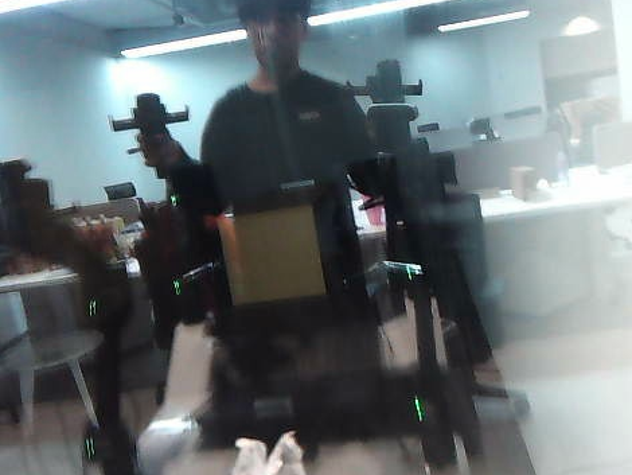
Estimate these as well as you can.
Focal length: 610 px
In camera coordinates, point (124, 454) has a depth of 1.21 meters.
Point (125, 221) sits 4.31 meters from the camera.
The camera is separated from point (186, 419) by 1.49 meters.
